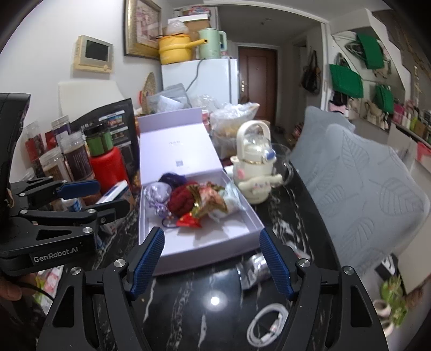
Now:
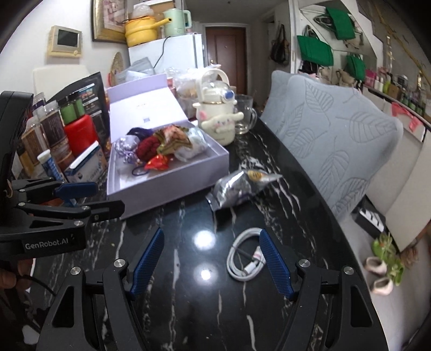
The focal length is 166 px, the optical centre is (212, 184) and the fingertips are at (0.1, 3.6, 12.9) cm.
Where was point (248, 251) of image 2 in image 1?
[267, 324]
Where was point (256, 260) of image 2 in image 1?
[272, 332]
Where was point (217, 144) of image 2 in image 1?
[252, 211]
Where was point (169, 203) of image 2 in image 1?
[200, 268]
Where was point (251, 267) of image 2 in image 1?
[266, 337]
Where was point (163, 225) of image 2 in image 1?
[193, 290]
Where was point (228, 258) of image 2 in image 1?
[249, 328]
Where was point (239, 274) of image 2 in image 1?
[256, 342]
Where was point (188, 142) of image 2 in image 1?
[224, 206]
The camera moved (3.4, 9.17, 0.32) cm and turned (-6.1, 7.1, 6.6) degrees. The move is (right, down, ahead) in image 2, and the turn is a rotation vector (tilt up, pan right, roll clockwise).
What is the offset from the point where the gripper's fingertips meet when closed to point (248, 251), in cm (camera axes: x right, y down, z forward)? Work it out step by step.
Same point in image 1: (267, 324)
Lens distortion: too large to triangulate
Depth ≈ 20.7 cm
Right of the camera ≈ 4.9 cm
Down from the camera ≈ 9.0 cm
Offset = (right, down, depth) - fingertips = (4.9, 9.0, 20.7) - (0.1, 3.6, 12.9) = (4.8, 5.4, 7.8) cm
Would closing now pinch that exact spot? no
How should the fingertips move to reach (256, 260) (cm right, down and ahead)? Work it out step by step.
Same point in image 1: (272, 332)
Lens distortion: too large to triangulate
Depth ≈ 18.7 cm
Right of the camera ≈ 5.5 cm
Down from the camera ≈ 9.5 cm
Offset = (right, down, depth) - fingertips = (5.5, 9.5, 18.7) - (0.1, 3.6, 12.9) = (5.4, 5.9, 5.8) cm
Would closing now pinch that exact spot? no
